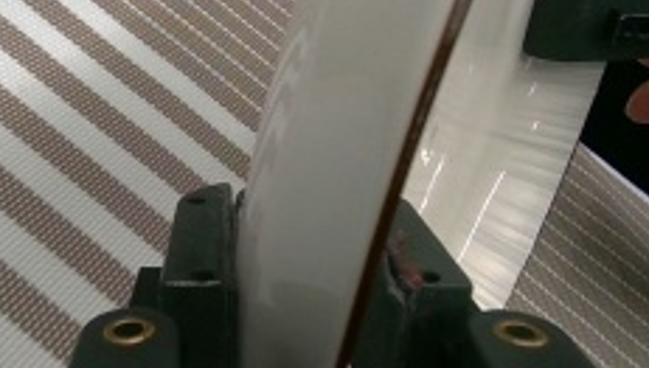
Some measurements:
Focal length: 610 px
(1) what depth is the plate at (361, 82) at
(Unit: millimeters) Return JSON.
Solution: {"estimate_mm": 65}
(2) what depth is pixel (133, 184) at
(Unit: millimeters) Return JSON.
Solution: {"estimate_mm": 191}
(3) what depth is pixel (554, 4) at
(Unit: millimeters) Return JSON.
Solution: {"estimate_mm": 186}
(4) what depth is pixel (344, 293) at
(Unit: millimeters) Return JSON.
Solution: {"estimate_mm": 66}
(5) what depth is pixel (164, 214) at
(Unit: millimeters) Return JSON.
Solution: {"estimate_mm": 192}
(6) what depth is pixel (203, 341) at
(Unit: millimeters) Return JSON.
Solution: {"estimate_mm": 76}
